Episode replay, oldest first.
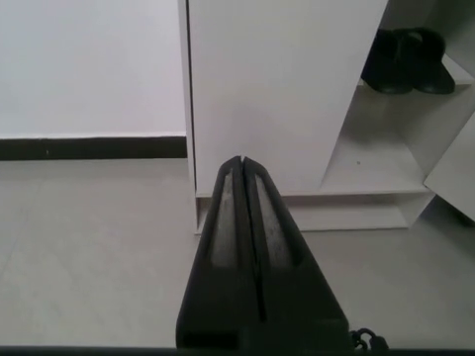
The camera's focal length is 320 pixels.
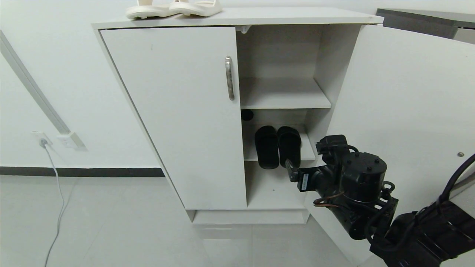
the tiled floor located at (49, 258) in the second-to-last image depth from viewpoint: 55.7 cm.
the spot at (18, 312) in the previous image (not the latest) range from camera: 49.0 cm.
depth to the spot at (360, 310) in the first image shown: 55.3 cm.
